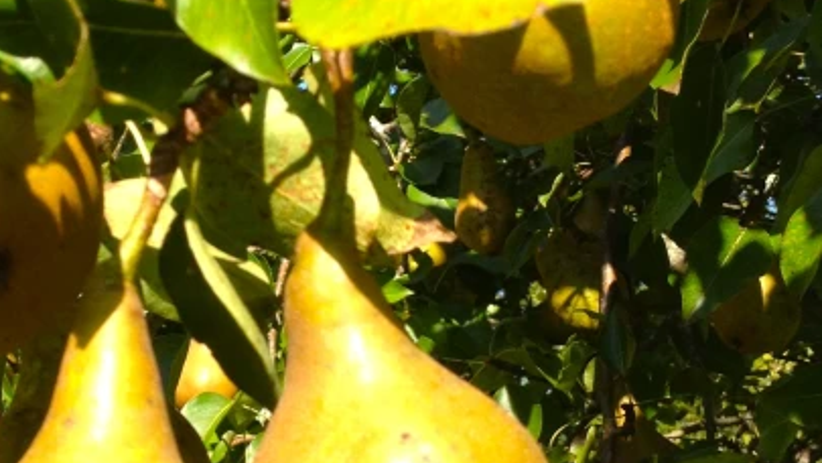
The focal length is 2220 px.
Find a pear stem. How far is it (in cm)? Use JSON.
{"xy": [339, 139], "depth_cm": 54.8}
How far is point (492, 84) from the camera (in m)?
0.576
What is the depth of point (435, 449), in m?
0.517
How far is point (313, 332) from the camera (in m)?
0.561
